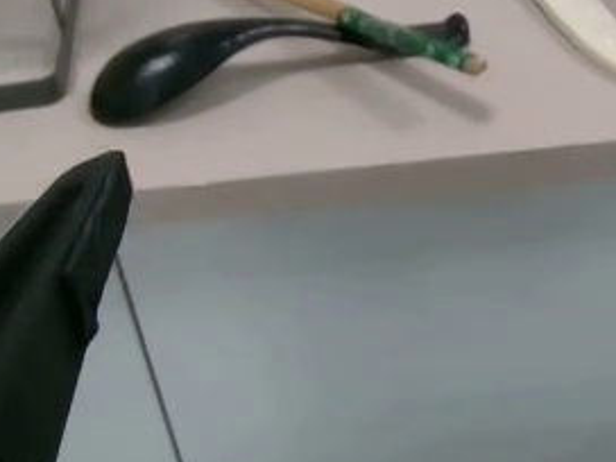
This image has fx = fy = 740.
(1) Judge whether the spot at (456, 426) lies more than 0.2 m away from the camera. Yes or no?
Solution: Yes
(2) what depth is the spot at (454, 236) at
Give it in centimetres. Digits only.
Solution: 31.1
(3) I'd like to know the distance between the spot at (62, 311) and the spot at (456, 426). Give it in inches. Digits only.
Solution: 13.7
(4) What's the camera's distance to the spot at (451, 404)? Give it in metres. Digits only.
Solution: 0.399
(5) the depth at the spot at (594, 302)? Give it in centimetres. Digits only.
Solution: 35.4
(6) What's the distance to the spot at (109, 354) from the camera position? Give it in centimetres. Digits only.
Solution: 34.0
